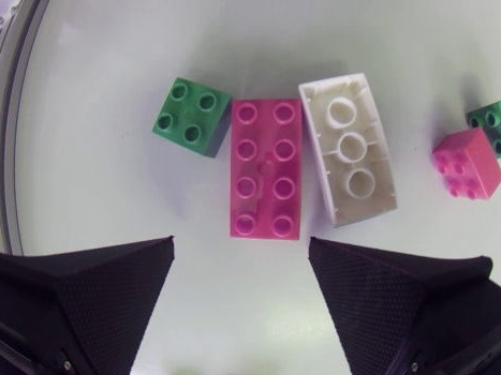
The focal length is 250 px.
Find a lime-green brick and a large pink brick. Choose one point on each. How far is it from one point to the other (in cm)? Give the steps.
Lime-green brick: pixel (193, 119), depth ≈ 11.2 cm
Large pink brick: pixel (265, 118), depth ≈ 10.3 cm
Gap across the image ≈ 3.3 cm
Depth gap = 11.2 - 10.3 = 0.9 cm
Total distance = √(gap across the image² + depth gap²) = √(3.3² + 0.9²) = 3.4 cm
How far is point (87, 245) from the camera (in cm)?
14.7
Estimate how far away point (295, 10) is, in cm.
11.8
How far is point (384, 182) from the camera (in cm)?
9.3
